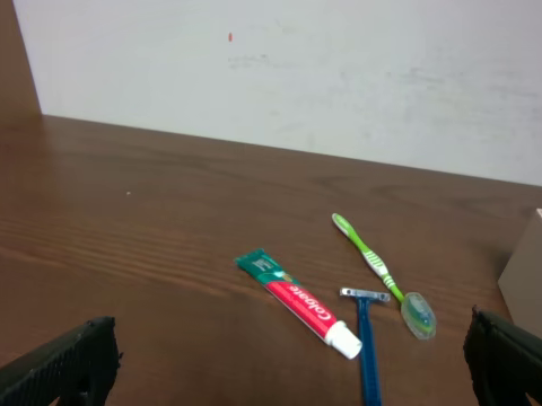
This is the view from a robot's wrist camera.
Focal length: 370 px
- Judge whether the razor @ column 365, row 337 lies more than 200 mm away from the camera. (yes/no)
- yes
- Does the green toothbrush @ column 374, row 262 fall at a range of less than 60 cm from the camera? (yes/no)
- yes
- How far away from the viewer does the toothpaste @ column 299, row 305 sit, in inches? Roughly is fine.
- The toothpaste @ column 299, row 305 sits 12 in from the camera.
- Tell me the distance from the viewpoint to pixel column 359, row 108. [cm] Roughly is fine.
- The z-distance from the camera to pixel column 359, row 108 is 58 cm.
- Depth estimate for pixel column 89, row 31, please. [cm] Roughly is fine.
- Along the camera's viewing axis, pixel column 89, row 31 is 60 cm out.
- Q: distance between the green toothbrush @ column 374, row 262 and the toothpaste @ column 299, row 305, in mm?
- Between the green toothbrush @ column 374, row 262 and the toothpaste @ column 299, row 305, the distance is 104 mm.
